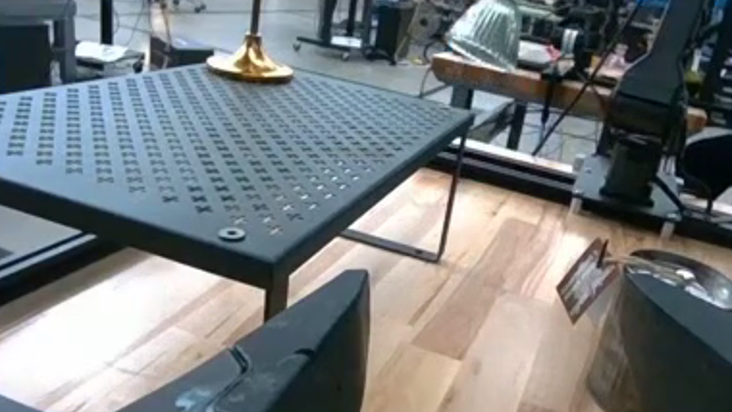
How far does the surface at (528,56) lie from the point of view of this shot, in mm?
about 1876 mm
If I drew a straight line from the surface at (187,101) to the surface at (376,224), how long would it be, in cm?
about 25.3 cm
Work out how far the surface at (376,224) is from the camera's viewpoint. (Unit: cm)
about 61.3 cm
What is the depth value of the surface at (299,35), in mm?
about 4592 mm
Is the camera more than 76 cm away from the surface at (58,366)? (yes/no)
no
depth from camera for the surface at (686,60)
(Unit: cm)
about 66.7 cm
